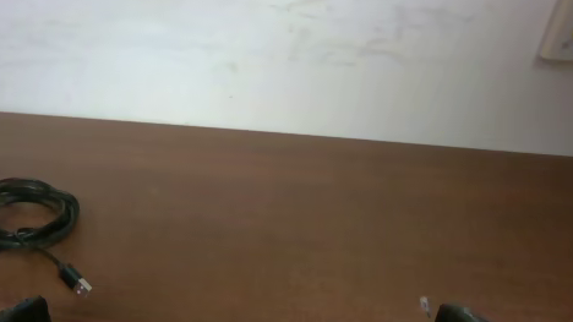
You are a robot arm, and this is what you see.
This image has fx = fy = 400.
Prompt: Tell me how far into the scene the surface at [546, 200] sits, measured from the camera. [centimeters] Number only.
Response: 52.1

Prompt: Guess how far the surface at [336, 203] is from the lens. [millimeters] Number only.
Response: 464

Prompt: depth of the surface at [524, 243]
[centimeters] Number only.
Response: 43.2

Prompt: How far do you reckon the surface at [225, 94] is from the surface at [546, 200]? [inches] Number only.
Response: 17.7

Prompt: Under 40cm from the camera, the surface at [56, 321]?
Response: yes

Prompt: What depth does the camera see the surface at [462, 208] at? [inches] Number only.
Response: 19.0

